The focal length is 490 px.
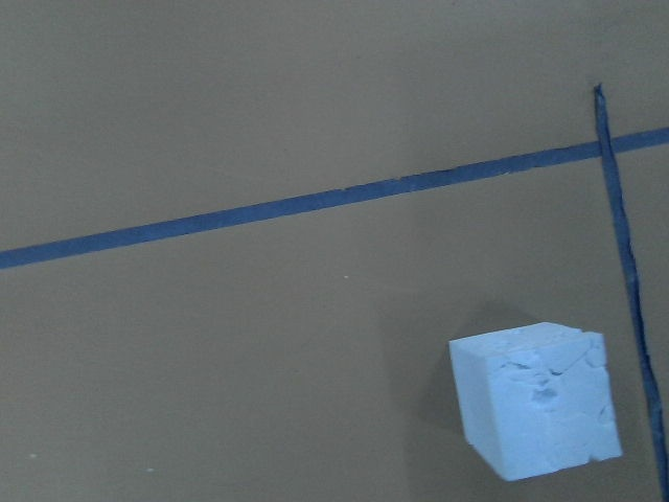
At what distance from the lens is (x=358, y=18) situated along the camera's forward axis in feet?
0.973

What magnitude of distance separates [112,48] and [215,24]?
0.205 feet

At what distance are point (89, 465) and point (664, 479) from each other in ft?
1.144

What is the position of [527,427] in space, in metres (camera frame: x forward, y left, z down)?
(0.231, -0.092, 0.083)

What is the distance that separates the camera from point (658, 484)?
30.1cm

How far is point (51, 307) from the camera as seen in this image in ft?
0.922

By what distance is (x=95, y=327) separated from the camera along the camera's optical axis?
11.12 inches

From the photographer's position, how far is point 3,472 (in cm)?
27.6

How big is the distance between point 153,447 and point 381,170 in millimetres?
211

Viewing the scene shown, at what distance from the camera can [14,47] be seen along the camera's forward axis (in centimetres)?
28.3

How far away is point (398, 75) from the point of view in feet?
0.976

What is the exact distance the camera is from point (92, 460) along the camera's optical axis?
280mm

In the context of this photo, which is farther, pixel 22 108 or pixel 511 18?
pixel 511 18

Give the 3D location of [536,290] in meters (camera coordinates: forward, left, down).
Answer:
(0.299, -0.124, 0.022)

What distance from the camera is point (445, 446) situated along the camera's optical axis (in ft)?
0.965

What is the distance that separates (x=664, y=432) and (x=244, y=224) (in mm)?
290

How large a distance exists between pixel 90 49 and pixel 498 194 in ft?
0.849

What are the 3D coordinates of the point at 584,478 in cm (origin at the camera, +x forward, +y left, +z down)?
(29.9, -15.4, 13.9)

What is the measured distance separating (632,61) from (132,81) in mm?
310
